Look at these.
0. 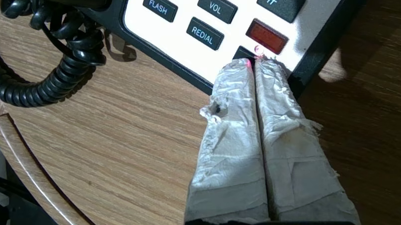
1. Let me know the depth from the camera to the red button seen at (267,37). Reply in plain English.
The picture puts the red button seen at (267,37) at a depth of 4.3 inches.
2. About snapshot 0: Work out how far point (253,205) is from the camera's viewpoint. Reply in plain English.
The depth of point (253,205) is 2.8 inches.
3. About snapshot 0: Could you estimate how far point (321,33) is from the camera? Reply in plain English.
Point (321,33) sits 4.0 inches from the camera.
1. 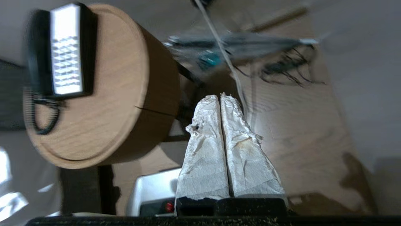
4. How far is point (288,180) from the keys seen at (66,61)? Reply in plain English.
In the real scene, point (288,180) and the keys seen at (66,61) are separated by 33.3 inches, point to point.
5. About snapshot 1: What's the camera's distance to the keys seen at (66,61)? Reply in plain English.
From the look of it, the keys seen at (66,61) are 17.3 inches from the camera.
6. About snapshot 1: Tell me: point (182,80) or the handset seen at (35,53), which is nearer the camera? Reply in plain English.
Between point (182,80) and the handset seen at (35,53), the one closer to the camera is the handset seen at (35,53).
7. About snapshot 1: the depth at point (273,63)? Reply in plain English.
The estimated depth of point (273,63) from the camera is 34.2 inches.
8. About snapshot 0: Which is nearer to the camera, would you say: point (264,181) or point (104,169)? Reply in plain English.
Between point (264,181) and point (104,169), the one more in the foreground is point (264,181).
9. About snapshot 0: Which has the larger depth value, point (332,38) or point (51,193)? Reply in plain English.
Depth comparison of point (332,38) and point (51,193): the farther is point (51,193).
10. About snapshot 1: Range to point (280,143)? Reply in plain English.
From the look of it, point (280,143) is 33.1 inches from the camera.
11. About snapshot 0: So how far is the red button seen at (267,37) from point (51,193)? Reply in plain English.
Measured in 3D, the distance from the red button seen at (267,37) to point (51,193) is 7.5 inches.
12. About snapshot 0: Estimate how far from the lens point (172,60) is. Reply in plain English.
From the look of it, point (172,60) is 5.1 inches from the camera.
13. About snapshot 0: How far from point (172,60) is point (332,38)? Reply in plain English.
The actual distance between point (332,38) and point (172,60) is close to 2.4 inches.
